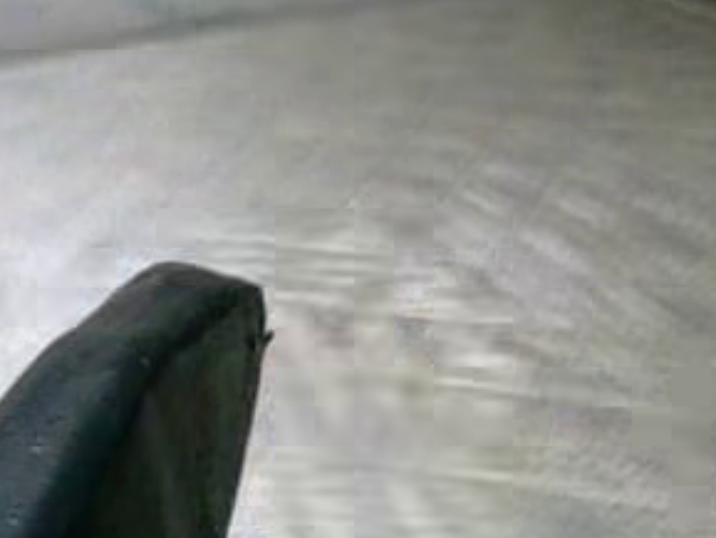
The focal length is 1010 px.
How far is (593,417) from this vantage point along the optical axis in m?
0.732

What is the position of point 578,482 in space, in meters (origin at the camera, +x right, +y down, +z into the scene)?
(0.151, 0.146, 0.678)

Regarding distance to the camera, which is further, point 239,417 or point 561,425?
point 561,425

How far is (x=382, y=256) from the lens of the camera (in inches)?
38.26

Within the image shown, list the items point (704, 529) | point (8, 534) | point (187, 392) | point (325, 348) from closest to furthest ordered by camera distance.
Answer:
point (8, 534), point (187, 392), point (704, 529), point (325, 348)

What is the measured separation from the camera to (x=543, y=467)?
694 millimetres

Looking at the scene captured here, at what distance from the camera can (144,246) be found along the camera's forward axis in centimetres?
102.3

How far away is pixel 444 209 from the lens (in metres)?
1.048

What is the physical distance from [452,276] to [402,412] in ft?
0.663

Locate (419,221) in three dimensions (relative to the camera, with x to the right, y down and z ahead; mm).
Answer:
(65, -48, 1029)

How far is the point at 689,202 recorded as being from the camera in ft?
3.356

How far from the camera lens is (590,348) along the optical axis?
0.810 metres

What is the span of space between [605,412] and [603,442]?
3.3cm

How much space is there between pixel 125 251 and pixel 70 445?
3.195ft

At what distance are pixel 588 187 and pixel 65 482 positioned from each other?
104.5 centimetres

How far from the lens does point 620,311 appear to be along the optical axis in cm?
85.3

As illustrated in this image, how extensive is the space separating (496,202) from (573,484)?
438 mm

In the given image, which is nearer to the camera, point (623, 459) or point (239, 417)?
point (239, 417)

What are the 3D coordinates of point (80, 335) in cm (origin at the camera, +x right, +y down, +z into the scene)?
(-2.1, 0.5, 8.3)

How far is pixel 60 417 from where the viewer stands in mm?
72

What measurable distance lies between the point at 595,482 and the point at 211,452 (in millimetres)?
622

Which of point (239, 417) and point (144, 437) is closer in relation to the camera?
point (144, 437)

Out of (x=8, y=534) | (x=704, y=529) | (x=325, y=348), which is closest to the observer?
(x=8, y=534)
